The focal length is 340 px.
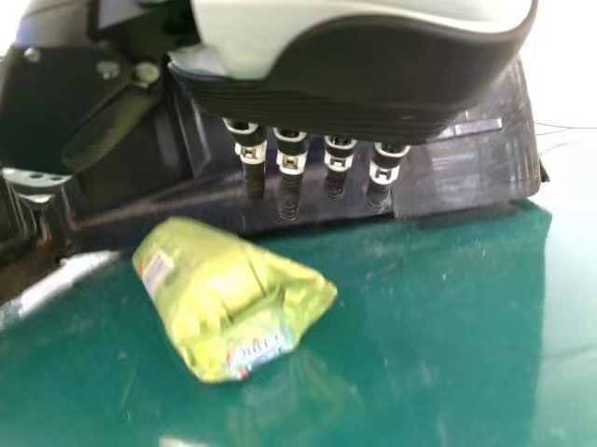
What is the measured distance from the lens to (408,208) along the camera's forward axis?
0.711ft

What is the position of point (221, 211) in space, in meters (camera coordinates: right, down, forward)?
(-0.075, 0.009, 0.280)

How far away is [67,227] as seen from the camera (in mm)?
319

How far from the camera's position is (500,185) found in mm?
197

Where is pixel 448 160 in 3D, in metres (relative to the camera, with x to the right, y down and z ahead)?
(0.086, -0.026, 0.203)

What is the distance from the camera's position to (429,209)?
0.21m

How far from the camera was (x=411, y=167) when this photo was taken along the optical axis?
21.0 cm

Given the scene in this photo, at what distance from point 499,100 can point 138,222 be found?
315 mm

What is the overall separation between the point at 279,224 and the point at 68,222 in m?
0.25

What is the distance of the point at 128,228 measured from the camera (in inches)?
11.95

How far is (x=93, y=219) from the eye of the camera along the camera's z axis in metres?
0.31

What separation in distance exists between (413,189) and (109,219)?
0.29 m

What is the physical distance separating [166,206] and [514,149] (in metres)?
0.28

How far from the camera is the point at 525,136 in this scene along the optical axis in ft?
0.61

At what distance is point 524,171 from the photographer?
0.626 ft

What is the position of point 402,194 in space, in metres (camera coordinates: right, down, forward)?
(0.058, -0.005, 0.216)
